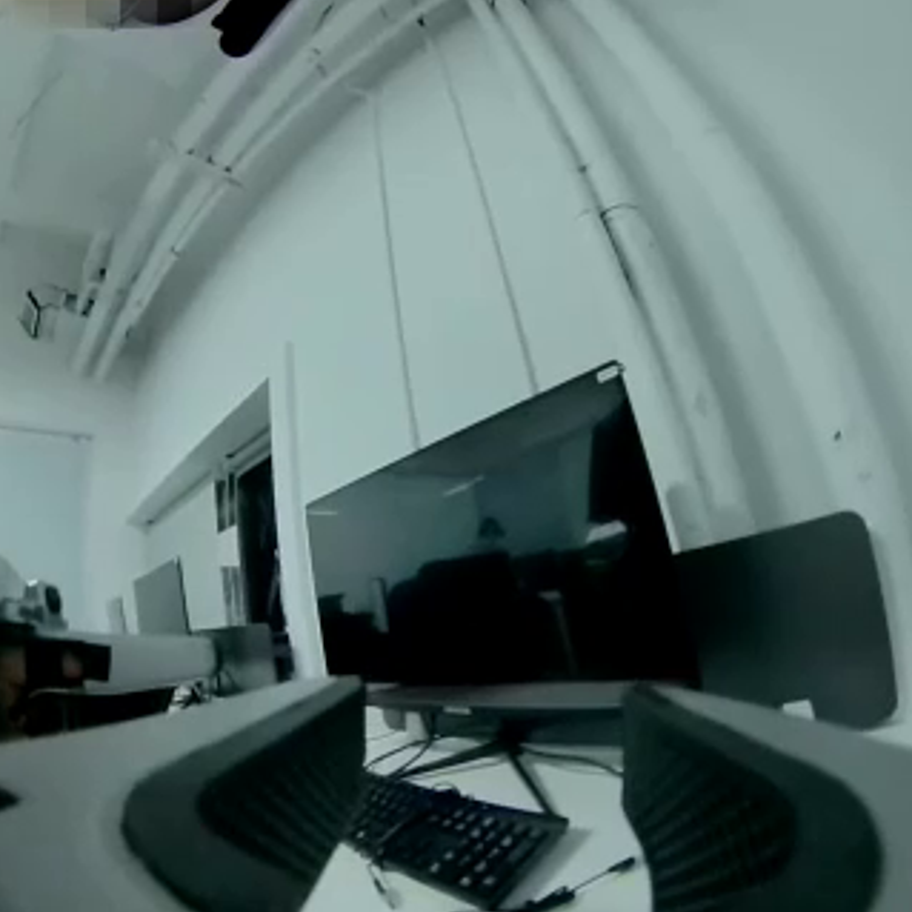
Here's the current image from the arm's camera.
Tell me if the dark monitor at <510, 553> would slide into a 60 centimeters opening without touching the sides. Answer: Yep.
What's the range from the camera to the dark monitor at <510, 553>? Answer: 50.1 centimeters.
